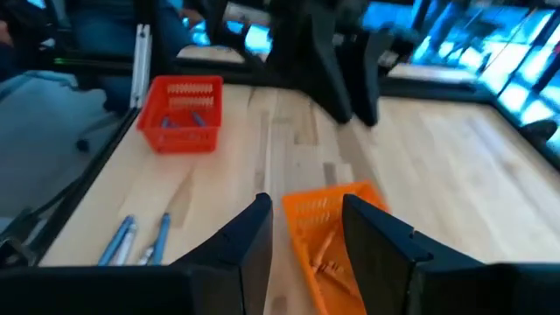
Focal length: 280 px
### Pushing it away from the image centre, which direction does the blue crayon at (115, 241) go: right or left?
Left.

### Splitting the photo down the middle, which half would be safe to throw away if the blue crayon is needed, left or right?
Right.

